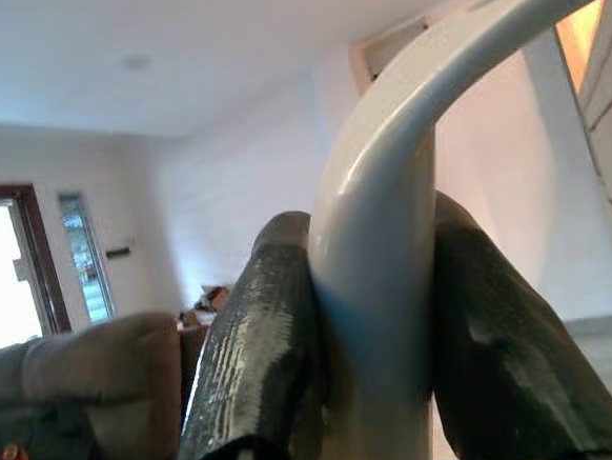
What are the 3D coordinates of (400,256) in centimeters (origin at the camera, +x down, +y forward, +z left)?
(0.4, 6.4, -1.4)

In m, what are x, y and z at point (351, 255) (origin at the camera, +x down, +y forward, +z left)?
(0.004, 0.065, -0.007)

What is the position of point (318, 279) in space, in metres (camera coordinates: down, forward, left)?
(0.008, 0.069, -0.002)

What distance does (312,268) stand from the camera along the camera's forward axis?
0.230 feet

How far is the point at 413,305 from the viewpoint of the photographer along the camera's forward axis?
0.068 metres

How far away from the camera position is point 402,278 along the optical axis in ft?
0.214

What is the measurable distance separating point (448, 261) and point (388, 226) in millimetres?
13

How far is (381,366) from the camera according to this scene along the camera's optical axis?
69 mm

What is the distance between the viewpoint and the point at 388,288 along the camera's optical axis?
0.215ft

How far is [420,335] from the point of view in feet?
0.227

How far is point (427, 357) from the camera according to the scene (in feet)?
0.233

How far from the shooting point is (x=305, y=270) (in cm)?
7.1

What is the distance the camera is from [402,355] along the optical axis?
0.226 ft
